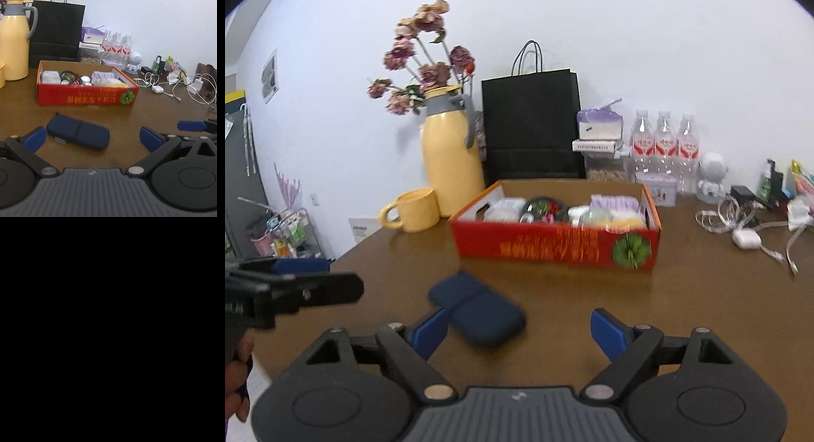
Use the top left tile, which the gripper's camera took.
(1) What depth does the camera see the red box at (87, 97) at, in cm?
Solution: About 43.7 centimeters
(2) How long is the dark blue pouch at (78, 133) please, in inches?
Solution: About 5.5 inches
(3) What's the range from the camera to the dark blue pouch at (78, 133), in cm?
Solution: About 30.7 centimeters
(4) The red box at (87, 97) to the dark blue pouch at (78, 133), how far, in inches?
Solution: About 5.9 inches
